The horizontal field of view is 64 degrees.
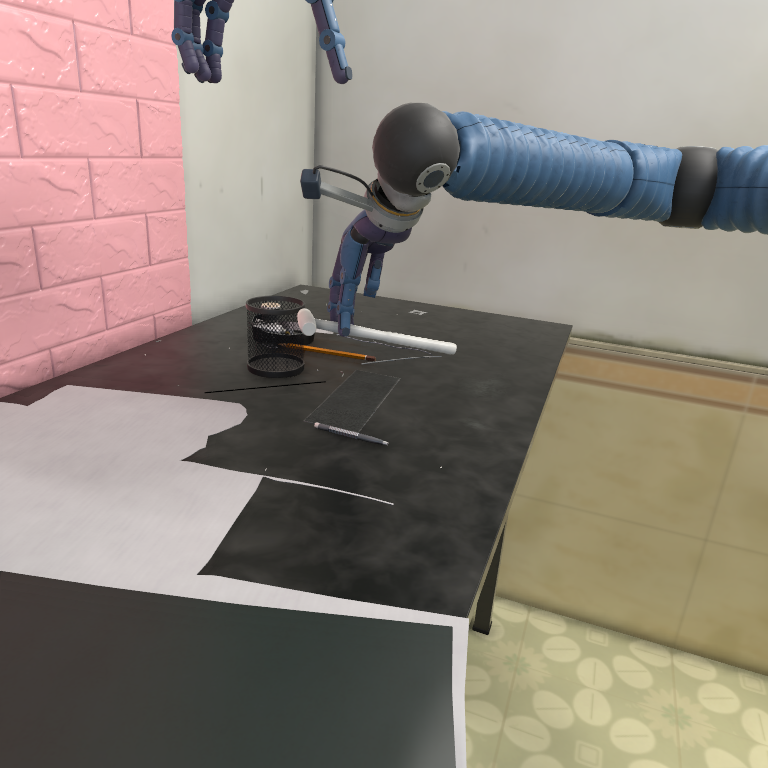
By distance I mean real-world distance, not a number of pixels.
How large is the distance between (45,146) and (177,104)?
0.26m

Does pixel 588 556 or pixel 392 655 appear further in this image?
pixel 588 556

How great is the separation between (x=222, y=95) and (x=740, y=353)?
1077 millimetres

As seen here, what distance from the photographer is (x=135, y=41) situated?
838 mm

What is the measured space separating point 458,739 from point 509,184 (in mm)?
528

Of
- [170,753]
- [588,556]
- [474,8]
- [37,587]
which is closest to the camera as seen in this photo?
[170,753]

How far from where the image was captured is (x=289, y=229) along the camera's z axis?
133.9cm

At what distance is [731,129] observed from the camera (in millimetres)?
1087

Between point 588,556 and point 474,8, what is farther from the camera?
point 588,556

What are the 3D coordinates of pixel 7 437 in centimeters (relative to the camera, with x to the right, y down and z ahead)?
(-39.8, 5.7, 64.7)

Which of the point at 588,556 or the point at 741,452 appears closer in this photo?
the point at 741,452

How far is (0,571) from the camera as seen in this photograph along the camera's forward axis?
45.4 centimetres

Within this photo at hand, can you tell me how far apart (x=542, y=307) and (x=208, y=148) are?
73.1 cm

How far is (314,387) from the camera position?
83.1cm

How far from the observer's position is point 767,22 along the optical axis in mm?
1022

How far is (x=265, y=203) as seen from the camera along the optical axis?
1230 millimetres

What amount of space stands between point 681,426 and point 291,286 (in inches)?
35.17

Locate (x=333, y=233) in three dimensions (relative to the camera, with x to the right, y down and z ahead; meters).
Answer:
(-0.118, -0.350, 1.424)

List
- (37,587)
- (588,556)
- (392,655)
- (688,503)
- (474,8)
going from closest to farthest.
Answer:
(392,655)
(37,587)
(474,8)
(688,503)
(588,556)

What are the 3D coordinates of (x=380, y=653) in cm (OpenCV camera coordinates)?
(-0.2, 17.8, 40.3)

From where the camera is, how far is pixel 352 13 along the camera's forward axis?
125.2 centimetres

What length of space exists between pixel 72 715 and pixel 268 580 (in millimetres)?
153

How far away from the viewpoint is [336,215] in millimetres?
1407
